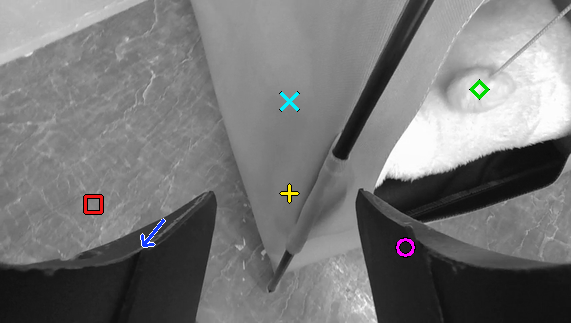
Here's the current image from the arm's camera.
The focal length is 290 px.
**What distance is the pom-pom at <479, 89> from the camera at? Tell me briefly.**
Estimated at 0.221 m.

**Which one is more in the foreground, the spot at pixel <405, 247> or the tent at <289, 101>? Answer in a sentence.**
The spot at pixel <405, 247> is in front.

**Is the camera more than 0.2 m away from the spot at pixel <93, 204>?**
yes

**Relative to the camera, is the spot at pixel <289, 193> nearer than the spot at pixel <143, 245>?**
no

